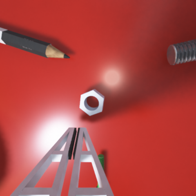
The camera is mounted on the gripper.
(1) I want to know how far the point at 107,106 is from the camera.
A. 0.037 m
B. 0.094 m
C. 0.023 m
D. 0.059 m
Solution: B
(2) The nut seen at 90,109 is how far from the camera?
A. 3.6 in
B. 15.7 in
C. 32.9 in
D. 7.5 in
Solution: A
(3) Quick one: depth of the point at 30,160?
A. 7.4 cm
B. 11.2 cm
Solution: B
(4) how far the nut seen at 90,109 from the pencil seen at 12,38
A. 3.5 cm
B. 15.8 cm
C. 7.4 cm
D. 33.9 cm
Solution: C
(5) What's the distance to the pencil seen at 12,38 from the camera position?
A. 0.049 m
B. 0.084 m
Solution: B
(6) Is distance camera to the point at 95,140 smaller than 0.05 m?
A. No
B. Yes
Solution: A
